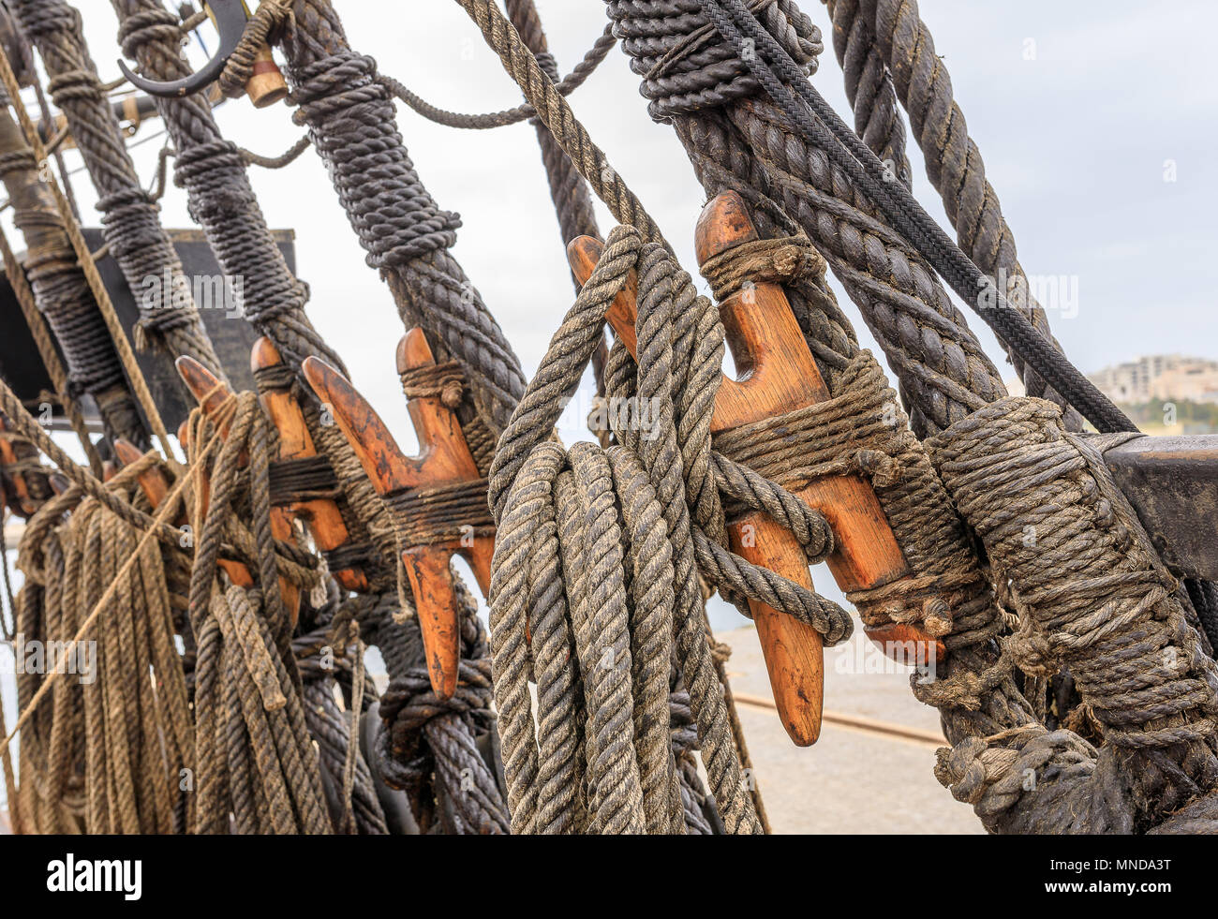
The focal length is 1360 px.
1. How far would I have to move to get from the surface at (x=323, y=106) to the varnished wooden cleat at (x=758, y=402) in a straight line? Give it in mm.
Roughly 593 mm.
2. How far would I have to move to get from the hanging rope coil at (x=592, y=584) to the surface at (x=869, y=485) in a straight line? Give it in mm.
Roughly 250 mm.
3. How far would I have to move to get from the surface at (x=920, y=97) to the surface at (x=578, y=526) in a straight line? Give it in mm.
Roughly 422 mm.
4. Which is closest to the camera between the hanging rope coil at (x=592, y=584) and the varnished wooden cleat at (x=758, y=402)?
Pretty sure it's the hanging rope coil.
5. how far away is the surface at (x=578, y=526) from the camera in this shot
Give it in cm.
Roughly 87.1 cm.
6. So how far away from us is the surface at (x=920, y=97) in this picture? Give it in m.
Roughly 1.009 m.
